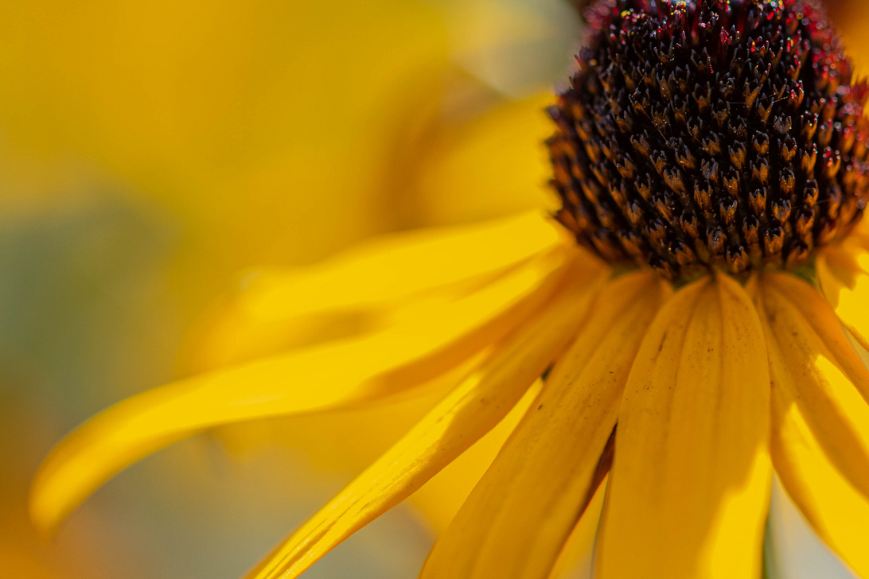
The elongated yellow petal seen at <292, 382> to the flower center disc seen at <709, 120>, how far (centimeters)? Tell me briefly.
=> About 2.5 cm, straight-line.
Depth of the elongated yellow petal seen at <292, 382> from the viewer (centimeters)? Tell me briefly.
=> Close to 7.2 cm.
